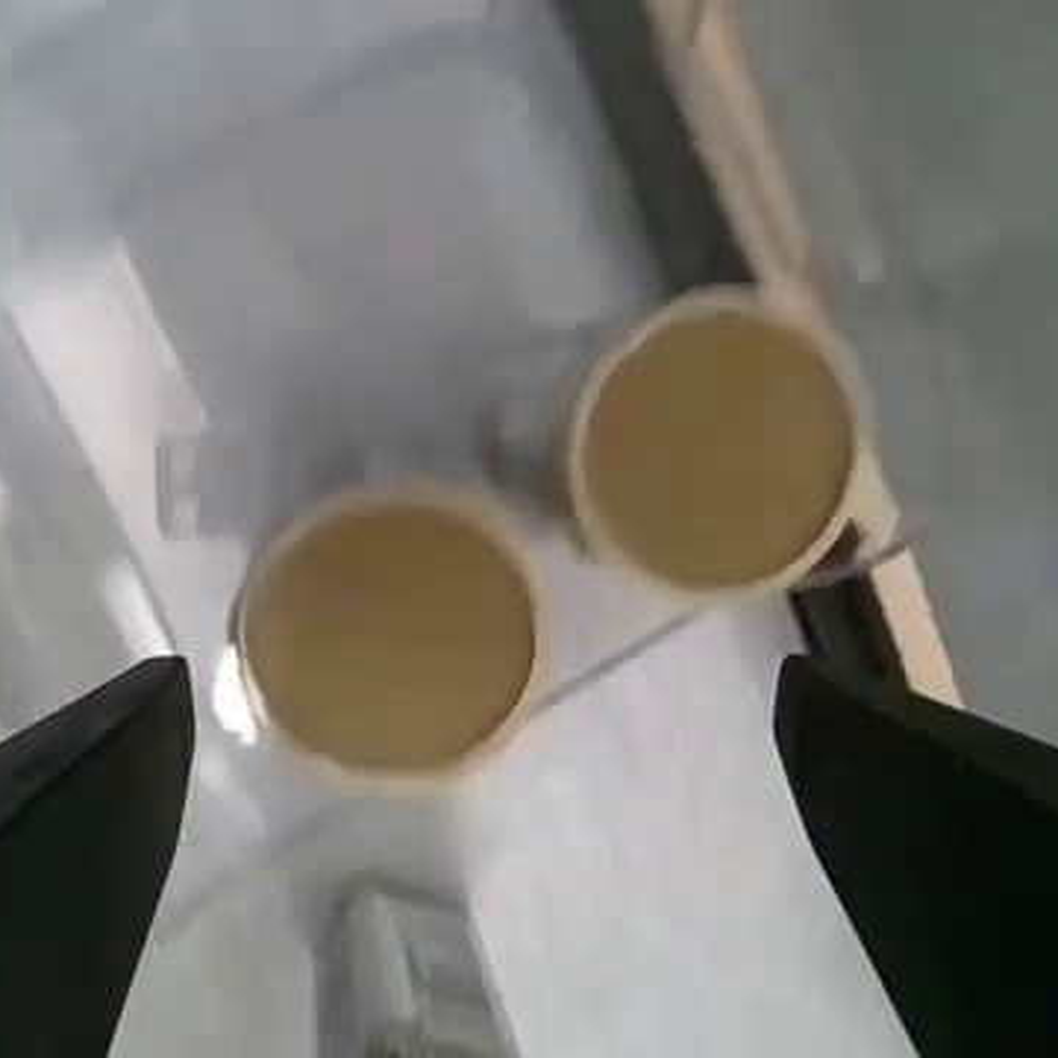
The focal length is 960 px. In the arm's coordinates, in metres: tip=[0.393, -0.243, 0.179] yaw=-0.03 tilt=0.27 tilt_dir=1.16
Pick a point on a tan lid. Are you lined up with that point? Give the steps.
Tan lid: pixel (392, 606)
Where the gripper would land: (421, 594)
Error right in the picture ≈ -0.006 m
Error up in the picture ≈ -0.002 m
Picture right, in the arm's axes = (cos(yaw), sin(yaw)) = (cos(-0.03), sin(-0.03)) = (1.000, -0.030)
Picture up, in the arm's axes = (-sin(yaw), cos(yaw)) = (0.030, 1.000)
Move = error right × picture right + error up × picture up = -0.006 × (1.000, -0.030) + (-0.002) × (0.030, 1.000) = (-0.006, -0.002) m
Target = tip + move = (0.393, -0.243) + (-0.006, -0.002) = (0.387, -0.245) m
Distance to move = √((-0.006)² + (-0.002)²) = 0.006 m
Lined up (within 0.02 m)? 0.006 < 0.02, so yes
